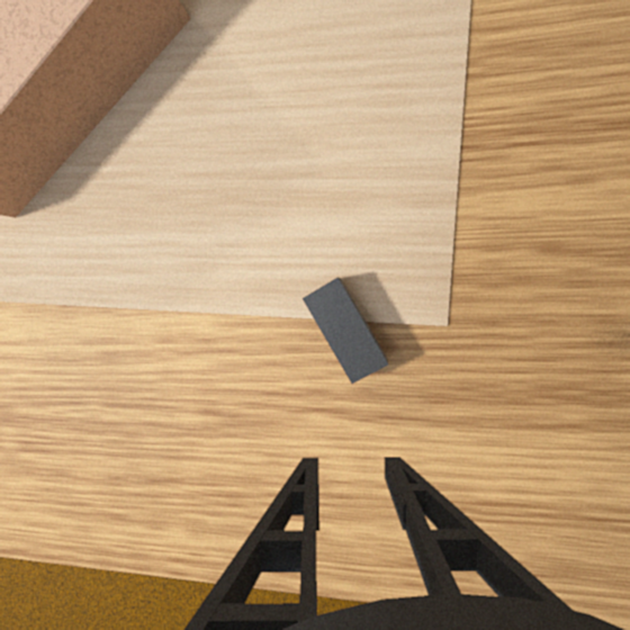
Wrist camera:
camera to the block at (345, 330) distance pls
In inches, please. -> I'd say 8.0 in.
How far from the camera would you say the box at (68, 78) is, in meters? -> Roughly 0.201 m.
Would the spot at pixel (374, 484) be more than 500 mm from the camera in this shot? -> No
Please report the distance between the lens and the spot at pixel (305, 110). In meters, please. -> 0.216 m or so.
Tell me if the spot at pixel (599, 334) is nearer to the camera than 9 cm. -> No
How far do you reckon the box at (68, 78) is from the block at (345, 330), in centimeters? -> Just about 21.3 cm.
